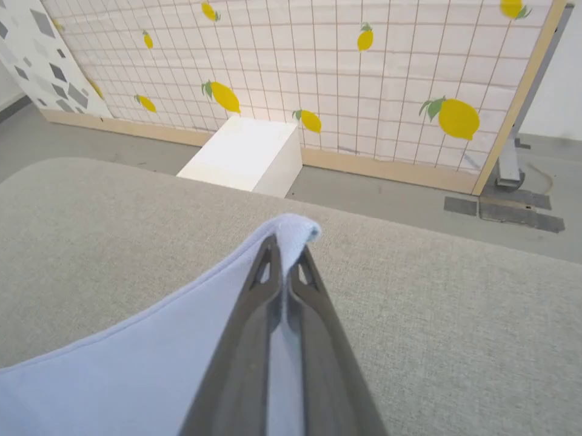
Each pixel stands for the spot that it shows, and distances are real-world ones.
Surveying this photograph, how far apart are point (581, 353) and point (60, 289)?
42.4 centimetres

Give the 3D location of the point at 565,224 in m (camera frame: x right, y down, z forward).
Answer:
(0.635, 0.016, 0.708)

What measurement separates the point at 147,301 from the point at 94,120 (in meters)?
1.286

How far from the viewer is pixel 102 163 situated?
444 millimetres

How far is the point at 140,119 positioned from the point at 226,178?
0.616 meters

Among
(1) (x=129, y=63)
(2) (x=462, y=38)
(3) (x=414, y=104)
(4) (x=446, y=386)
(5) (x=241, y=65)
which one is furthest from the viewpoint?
(1) (x=129, y=63)

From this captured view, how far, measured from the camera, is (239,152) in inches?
30.53

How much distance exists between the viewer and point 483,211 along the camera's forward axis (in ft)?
2.457

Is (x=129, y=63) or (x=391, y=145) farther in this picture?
(x=129, y=63)

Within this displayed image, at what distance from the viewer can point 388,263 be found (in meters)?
0.265

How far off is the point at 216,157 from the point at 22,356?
61.7 cm

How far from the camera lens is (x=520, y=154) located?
2.802ft

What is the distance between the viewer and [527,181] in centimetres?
79.3

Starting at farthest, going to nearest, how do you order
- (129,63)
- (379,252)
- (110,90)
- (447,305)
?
(110,90) → (129,63) → (379,252) → (447,305)

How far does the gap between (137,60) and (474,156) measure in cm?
95.7

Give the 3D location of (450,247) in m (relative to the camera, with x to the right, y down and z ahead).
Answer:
(0.143, 0.027, 0.277)

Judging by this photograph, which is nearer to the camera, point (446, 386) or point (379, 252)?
point (446, 386)

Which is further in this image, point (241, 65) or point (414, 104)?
point (241, 65)

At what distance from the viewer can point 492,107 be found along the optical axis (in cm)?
60.8

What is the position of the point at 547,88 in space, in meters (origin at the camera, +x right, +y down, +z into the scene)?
(0.590, -0.298, 0.698)

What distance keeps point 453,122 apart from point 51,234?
74.6 centimetres

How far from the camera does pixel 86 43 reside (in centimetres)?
88.8

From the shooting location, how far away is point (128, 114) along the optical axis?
109.0 cm
